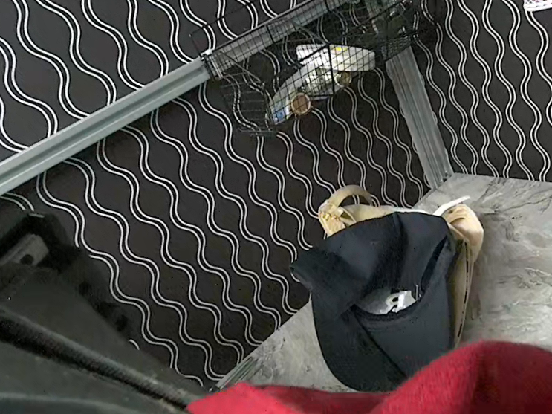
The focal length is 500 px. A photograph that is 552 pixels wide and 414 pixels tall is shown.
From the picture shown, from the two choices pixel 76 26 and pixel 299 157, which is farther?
pixel 299 157

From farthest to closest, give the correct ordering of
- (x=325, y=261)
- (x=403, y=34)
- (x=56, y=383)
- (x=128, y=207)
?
1. (x=403, y=34)
2. (x=128, y=207)
3. (x=325, y=261)
4. (x=56, y=383)

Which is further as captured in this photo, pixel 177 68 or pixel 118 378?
pixel 177 68

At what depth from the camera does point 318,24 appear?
873 millimetres

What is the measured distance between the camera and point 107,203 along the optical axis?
77.5cm

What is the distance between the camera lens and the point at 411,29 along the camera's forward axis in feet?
2.951

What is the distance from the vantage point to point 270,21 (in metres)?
0.833

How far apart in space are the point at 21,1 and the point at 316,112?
442 mm

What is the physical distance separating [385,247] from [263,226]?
300 millimetres

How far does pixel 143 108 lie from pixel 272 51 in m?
0.220

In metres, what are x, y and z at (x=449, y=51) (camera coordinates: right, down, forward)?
(0.318, -0.266, 0.872)

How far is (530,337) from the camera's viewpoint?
0.545m

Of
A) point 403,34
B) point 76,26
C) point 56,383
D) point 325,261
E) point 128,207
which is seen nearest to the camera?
point 56,383

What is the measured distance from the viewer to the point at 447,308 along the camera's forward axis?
540mm

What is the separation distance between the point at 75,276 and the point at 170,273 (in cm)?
62.4

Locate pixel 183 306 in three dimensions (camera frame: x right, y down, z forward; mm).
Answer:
(-138, 149, 846)

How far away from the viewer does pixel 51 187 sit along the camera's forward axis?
0.741m

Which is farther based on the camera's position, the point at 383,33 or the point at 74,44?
the point at 383,33

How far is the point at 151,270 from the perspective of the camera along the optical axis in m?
0.816

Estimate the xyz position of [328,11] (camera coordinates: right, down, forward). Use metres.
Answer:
(0.098, -0.317, 0.878)

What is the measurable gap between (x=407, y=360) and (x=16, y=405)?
482mm

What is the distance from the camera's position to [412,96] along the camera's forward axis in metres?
0.984

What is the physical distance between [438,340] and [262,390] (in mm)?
489
